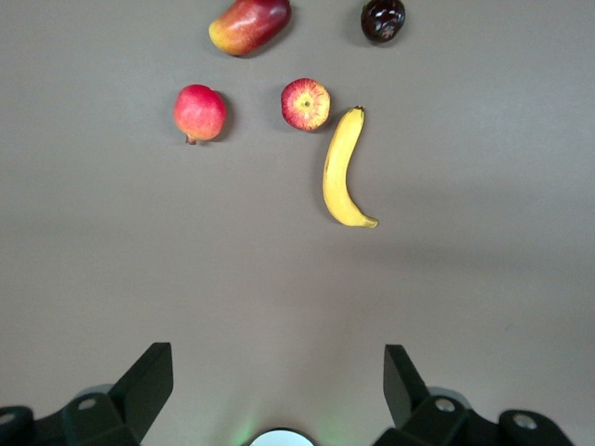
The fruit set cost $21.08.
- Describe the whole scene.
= Several pieces of fruit are spread over the upper part of a plain grey surface, including a yellow banana, a red and yellow mango, a pomegranate, an apple and a dark, glossy purple-black item. Two black gripper fingers reach in from the bottom corners, with a pale rounded object between them at the lower edge. Most of the surface is empty.
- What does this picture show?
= It shows a few pieces of fruit lying on a grey surface in front of a black two-fingered gripper.
- What's the distance to point (481, 393) from the camera position in centimetres?
= 66.8
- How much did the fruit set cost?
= The fruit set cost $21.08.
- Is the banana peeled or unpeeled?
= Unpeeled
